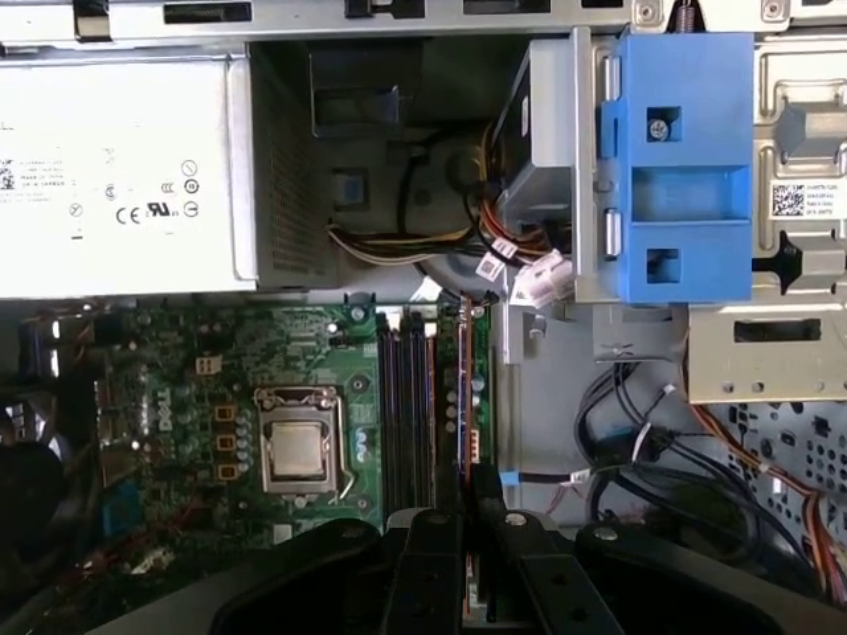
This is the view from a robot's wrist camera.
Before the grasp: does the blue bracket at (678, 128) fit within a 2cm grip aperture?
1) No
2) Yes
1
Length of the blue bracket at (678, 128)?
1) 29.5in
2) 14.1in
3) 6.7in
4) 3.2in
4
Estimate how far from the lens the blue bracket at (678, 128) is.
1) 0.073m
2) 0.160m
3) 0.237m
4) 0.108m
2
